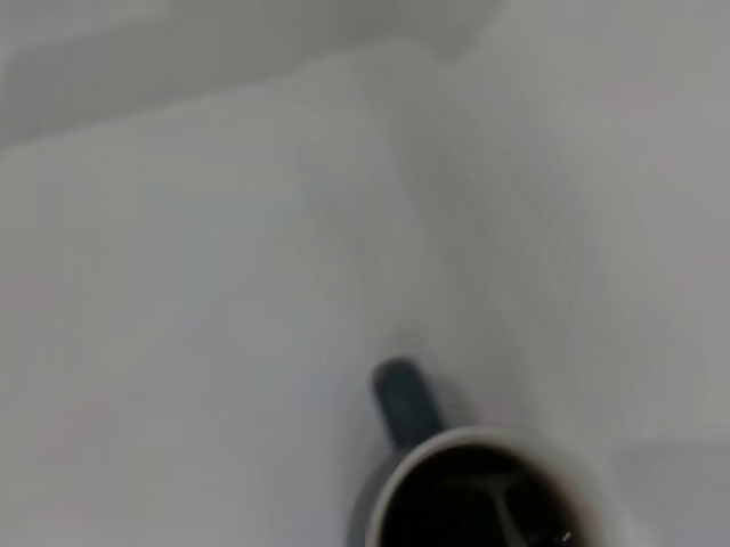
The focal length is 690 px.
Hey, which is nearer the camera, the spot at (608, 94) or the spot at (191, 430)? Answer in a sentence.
Between the spot at (608, 94) and the spot at (191, 430), the one more in the foreground is the spot at (191, 430).

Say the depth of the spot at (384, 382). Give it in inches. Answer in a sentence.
The spot at (384, 382) sits 12.4 inches from the camera.

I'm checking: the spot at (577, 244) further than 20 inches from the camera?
no

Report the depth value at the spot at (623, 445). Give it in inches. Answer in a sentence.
The distance from the camera to the spot at (623, 445) is 12.5 inches.

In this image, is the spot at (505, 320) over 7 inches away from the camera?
yes

